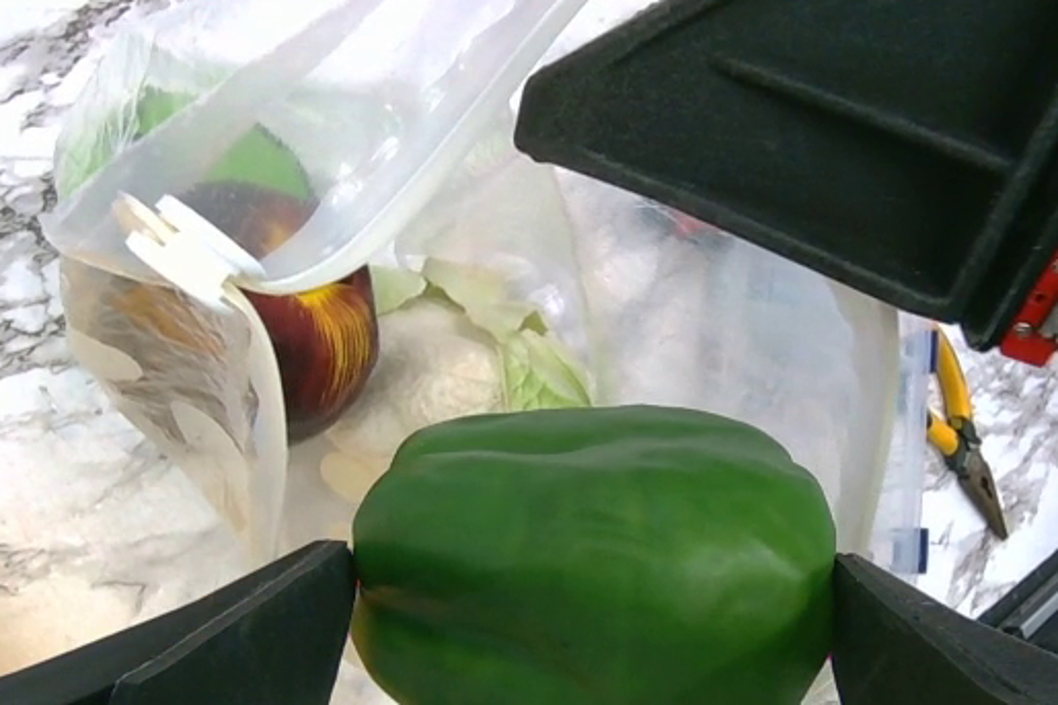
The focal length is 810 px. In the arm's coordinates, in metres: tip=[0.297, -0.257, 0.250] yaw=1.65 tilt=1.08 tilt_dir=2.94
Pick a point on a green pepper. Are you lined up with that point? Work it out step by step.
Green pepper: pixel (594, 658)
Where the gripper would land if lowered vertically: (581, 573)
Offset right in the picture ≈ -0.007 m
Offset up in the picture ≈ -0.013 m
Picture right, in the arm's axes = (cos(yaw), sin(yaw)) = (cos(1.65), sin(1.65)) = (-0.079, 0.997)
Picture up, in the arm's axes = (-sin(yaw), cos(yaw)) = (-0.997, -0.079)
Move = offset right × picture right + offset up × picture up = -0.007 × (-0.079, 0.997) + (-0.013) × (-0.997, -0.079) = (0.014, -0.006) m
Target = tip + move = (0.297, -0.257) + (0.014, -0.006) = (0.311, -0.263) m
Length of the move = √(0.014² + (-0.006)²) = 0.015 m
Lined up (within 0.02 m)? 0.015 < 0.02, so yes
